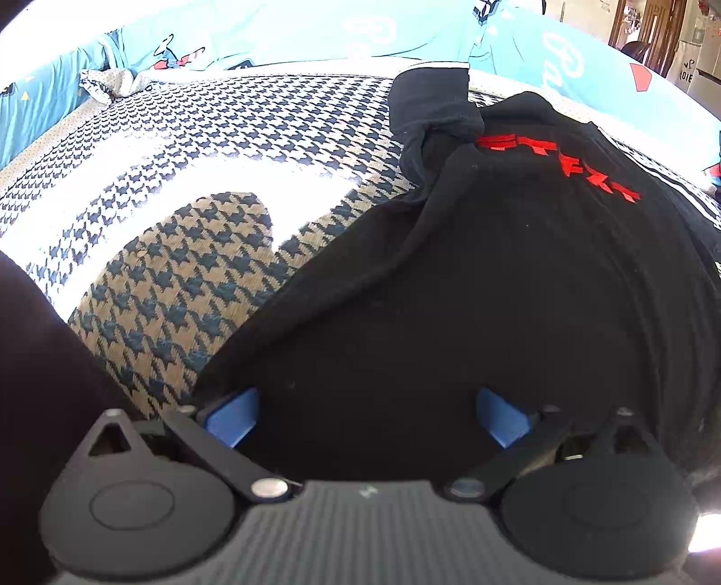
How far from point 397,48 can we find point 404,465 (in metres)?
0.553

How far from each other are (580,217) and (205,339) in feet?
0.984

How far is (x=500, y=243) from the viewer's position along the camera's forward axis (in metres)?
0.209

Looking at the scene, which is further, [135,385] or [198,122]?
[198,122]

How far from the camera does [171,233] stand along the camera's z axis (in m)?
0.210

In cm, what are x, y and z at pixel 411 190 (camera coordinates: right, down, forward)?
(3.3, -9.0, 23.9)

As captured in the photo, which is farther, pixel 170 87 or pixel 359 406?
pixel 170 87

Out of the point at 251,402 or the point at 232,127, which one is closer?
the point at 251,402

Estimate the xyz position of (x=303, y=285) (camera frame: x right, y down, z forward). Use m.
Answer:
(-0.033, -0.013, 0.168)

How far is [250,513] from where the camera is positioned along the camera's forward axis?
5.3 cm

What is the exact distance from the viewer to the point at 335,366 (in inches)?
6.05

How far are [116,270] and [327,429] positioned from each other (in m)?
0.185

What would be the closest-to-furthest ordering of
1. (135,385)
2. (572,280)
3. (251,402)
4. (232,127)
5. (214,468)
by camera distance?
1. (214,468)
2. (251,402)
3. (135,385)
4. (572,280)
5. (232,127)

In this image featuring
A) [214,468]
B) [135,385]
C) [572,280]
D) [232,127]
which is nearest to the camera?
[214,468]

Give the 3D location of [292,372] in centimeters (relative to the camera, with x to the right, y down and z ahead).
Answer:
(-3.5, 2.9, 15.0)

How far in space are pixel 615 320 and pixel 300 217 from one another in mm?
229

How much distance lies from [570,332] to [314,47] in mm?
541

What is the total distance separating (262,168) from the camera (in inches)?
10.51

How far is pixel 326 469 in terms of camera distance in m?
0.129

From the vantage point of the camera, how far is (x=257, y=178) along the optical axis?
0.257 metres

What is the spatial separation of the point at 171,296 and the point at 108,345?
0.053m

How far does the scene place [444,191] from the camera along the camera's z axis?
214mm

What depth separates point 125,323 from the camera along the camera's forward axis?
0.167 metres
